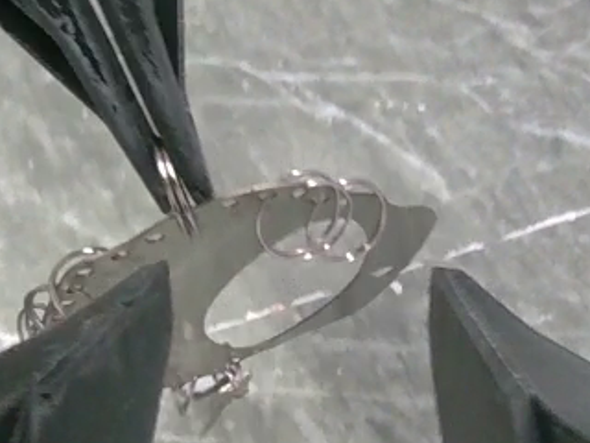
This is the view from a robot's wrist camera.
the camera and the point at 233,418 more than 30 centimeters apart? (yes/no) yes
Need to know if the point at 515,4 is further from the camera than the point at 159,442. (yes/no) yes
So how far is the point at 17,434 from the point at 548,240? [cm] 44.2 centimeters
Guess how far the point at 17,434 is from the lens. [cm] 8.2 centimeters
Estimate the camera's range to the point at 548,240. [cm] 48.4 centimeters
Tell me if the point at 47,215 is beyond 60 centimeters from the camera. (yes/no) no
